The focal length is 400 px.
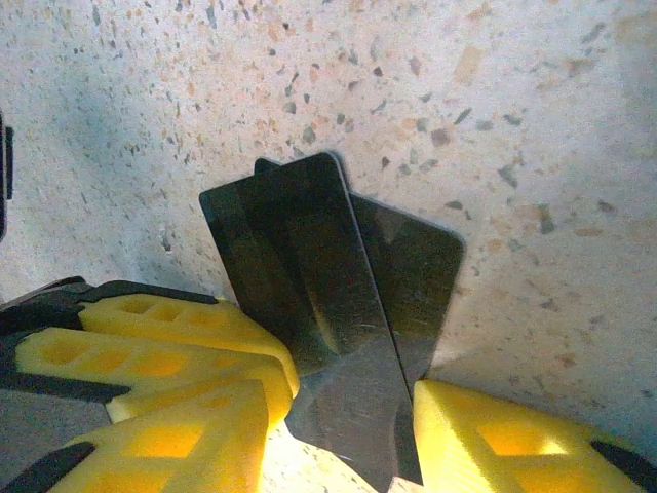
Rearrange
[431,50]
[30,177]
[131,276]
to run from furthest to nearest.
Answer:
[30,177] > [131,276] > [431,50]

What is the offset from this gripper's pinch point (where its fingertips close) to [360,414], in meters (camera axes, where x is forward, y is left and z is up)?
(0.016, -0.007, -0.010)

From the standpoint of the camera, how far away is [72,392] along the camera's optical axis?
80 millimetres

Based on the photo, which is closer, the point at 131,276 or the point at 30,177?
the point at 131,276

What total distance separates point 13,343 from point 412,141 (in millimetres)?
101

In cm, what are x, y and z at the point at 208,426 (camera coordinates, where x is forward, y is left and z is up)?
(6.9, 2.1, -3.1)

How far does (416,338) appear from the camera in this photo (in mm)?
86

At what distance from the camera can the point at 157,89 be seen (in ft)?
0.366

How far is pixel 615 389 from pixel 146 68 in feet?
0.429

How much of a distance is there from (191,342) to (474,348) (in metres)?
0.073

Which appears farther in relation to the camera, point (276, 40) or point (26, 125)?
point (26, 125)

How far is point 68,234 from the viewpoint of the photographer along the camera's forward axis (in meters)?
0.212

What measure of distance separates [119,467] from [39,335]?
59mm

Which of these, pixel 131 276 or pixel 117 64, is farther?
pixel 131 276

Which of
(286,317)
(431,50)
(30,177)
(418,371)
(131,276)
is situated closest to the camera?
(431,50)

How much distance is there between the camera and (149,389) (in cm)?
8.3

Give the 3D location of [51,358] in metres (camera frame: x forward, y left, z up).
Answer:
(0.092, 0.064, -0.025)

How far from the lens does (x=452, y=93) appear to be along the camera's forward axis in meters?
0.063

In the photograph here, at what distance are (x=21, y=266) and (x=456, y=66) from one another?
377 mm

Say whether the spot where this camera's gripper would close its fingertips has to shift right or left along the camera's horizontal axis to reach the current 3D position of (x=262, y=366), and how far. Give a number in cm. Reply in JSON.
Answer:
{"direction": "left", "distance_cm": 1.8}

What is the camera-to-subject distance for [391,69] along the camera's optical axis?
67 mm

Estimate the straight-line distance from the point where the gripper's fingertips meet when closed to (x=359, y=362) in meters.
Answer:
0.012

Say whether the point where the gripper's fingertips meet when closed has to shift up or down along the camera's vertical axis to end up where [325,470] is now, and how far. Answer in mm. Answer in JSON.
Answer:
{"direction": "down", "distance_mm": 39}

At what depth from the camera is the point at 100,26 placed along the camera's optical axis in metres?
0.118

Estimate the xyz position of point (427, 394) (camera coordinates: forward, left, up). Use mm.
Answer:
(81, -20, -29)

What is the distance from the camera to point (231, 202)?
0.355 feet
